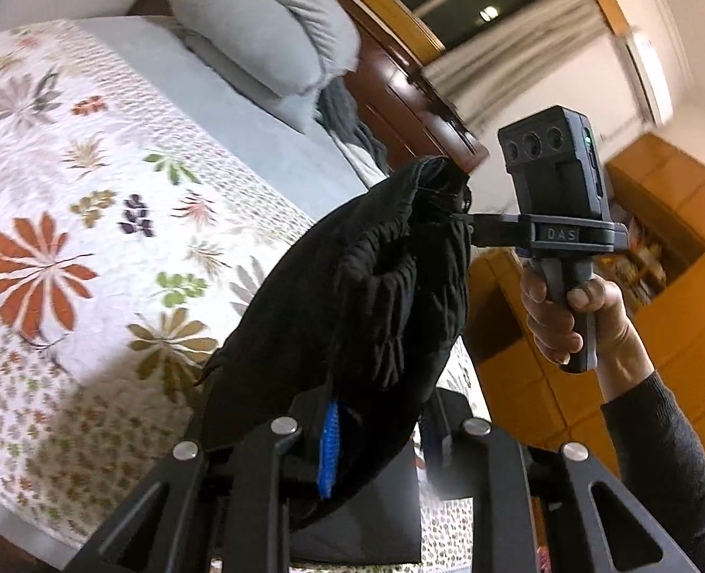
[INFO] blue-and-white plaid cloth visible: 0
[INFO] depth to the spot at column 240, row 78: 0.9m
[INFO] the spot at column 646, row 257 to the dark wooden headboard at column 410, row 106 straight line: 2.1m
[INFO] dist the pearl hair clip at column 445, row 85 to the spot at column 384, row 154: not in the image
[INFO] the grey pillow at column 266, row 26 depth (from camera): 0.8m
